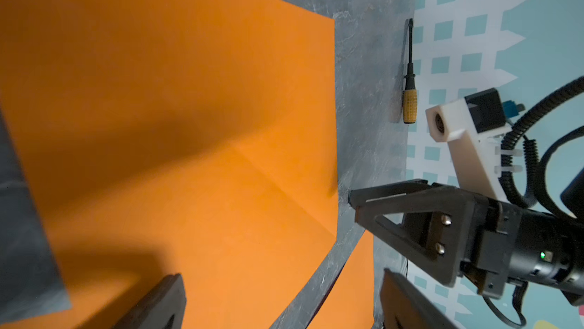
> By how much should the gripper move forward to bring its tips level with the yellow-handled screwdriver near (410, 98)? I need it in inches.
around 13.4 inches
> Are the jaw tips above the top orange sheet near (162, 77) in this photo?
no
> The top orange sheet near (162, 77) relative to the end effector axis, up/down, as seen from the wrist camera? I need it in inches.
2.9 inches up
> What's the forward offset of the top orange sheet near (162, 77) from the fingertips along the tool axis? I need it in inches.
around 1.2 inches
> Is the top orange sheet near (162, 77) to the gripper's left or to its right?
left
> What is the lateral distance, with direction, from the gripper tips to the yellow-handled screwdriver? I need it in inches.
8.9 inches to the right
